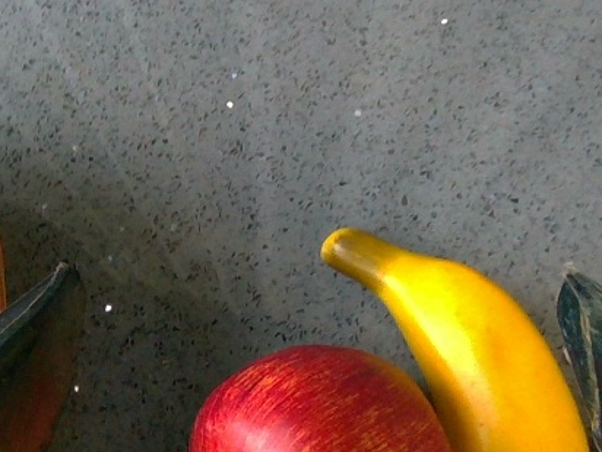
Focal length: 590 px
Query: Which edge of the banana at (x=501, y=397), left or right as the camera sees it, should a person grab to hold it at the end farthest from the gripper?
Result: right
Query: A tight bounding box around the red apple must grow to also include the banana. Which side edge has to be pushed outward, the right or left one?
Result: right
